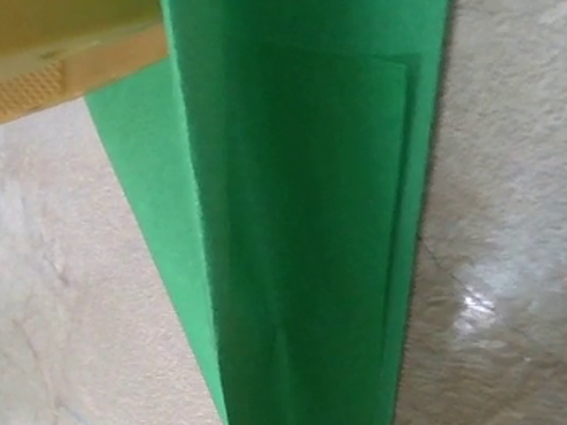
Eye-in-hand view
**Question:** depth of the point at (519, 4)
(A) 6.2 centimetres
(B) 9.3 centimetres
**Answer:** A

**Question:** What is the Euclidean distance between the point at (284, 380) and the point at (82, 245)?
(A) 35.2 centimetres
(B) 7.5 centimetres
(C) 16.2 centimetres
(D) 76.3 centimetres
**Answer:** B

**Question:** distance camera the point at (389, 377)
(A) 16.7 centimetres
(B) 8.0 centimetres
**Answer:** B

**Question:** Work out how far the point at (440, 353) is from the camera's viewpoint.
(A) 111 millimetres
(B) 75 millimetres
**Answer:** B

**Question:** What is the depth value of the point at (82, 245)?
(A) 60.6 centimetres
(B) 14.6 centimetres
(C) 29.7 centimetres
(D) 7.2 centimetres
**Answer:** B

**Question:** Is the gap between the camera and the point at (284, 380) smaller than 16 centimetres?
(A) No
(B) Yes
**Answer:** B

